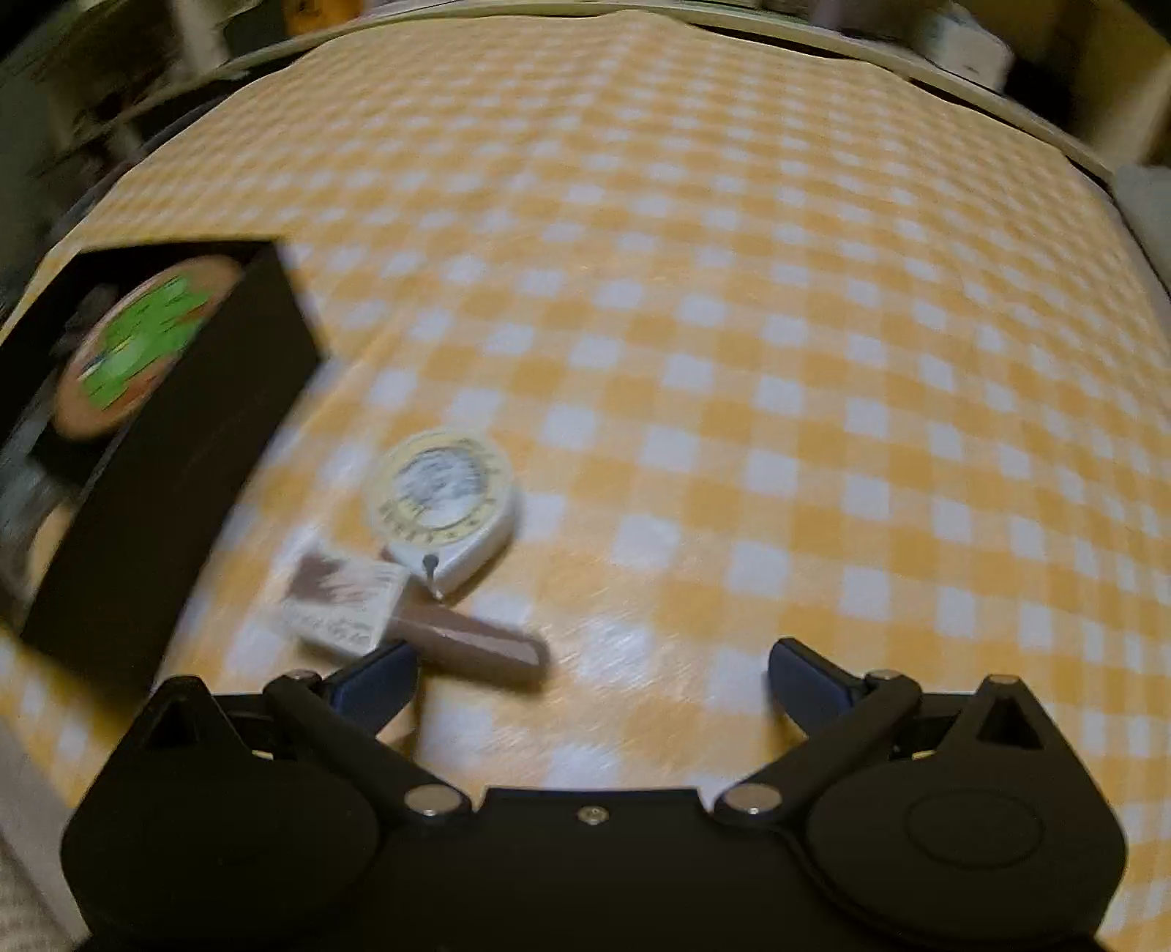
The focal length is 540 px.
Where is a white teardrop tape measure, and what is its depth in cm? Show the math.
Pixel: (440, 497)
Endpoints: (389, 551), (498, 450)
Apparent size = √((498 − 389)² + (551 − 450)²) = 149 px
Actual size ≈ 5.0 cm
Distance = focal length × actual size / apparent size = 540 × 5.0 / 149 = 18.1 cm
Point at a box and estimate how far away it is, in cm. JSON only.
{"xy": [152, 487], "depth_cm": 13.7}
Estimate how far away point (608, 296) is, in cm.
24.0
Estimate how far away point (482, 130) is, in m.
0.31
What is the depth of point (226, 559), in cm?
17.5
